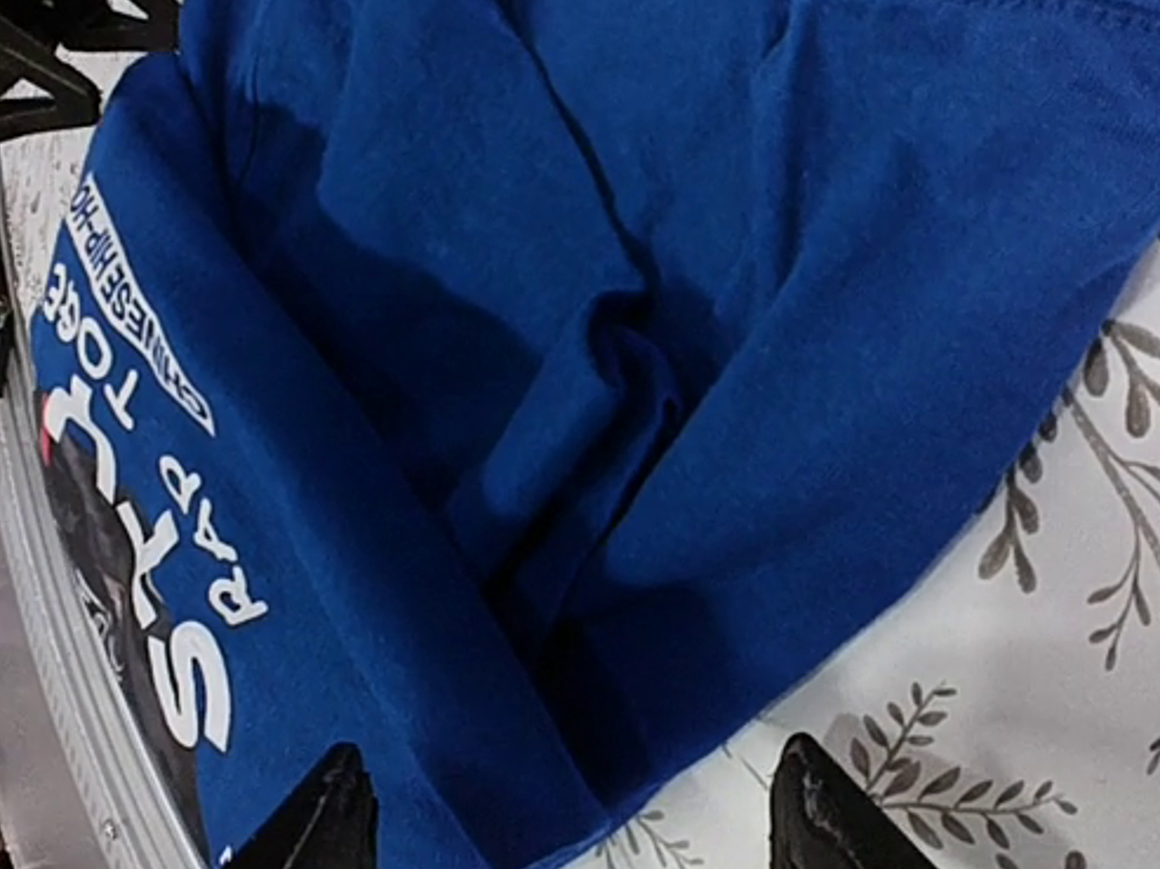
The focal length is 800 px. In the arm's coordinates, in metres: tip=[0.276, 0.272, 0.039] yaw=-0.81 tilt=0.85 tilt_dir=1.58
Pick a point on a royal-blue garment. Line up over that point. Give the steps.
Royal-blue garment: at (620, 208)
Spot straight below the gripper: (677, 722)
Offset right in the picture ≈ -0.008 m
Offset up in the picture ≈ 0.080 m
Picture right, in the arm's axes = (cos(yaw), sin(yaw)) = (cos(-0.81), sin(-0.81)) = (0.689, -0.724)
Picture up, in the arm's axes = (-sin(yaw), cos(yaw)) = (0.724, 0.689)
Move = offset right × picture right + offset up × picture up = -0.008 × (0.689, -0.724) + 0.080 × (0.724, 0.689) = (0.052, 0.061) m
Goal = tip + move = (0.276, 0.272) + (0.052, 0.061) = (0.328, 0.333) m
Length of the move = √(0.052² + 0.061²) = 0.080 m
Lined up before the move (within 0.02 m)? 0.080 ≥ 0.02, so no
